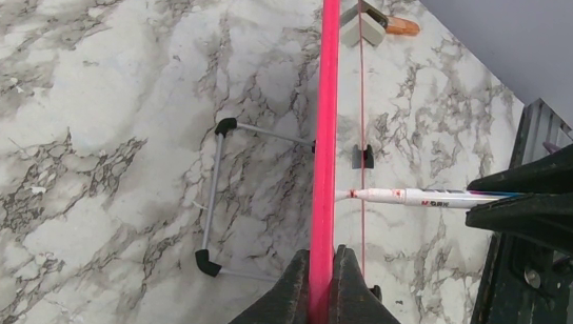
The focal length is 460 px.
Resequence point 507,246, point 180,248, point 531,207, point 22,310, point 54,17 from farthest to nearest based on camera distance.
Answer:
point 507,246
point 54,17
point 180,248
point 22,310
point 531,207

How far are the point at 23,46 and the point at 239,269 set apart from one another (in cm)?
25.1

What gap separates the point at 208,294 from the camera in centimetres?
36.5

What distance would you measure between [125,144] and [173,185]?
0.050 meters

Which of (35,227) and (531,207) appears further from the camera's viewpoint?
(35,227)

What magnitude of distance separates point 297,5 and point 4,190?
0.401 meters

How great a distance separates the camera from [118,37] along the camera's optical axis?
45.1 cm

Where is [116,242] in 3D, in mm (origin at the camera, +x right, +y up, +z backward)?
(-126, -61, -356)

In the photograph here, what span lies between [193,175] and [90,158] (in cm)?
8.1

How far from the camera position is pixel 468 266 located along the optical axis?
0.515m

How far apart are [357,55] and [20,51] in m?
0.377

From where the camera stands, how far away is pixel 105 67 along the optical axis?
1.407 ft

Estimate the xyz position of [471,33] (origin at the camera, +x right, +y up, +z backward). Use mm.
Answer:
(330, 230, -796)

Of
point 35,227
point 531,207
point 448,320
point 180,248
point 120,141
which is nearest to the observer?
point 531,207

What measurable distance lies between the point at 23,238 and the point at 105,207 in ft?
0.186

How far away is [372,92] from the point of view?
1.937 feet

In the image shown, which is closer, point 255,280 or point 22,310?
point 22,310

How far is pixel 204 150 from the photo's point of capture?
0.432 meters

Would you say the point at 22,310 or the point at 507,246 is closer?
the point at 22,310

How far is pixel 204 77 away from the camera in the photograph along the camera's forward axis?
18.69 inches

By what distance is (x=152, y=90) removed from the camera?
0.438 meters

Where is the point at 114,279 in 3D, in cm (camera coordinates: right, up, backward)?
(-12.4, -8.6, -34.2)

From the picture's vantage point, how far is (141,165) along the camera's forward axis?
0.397 m
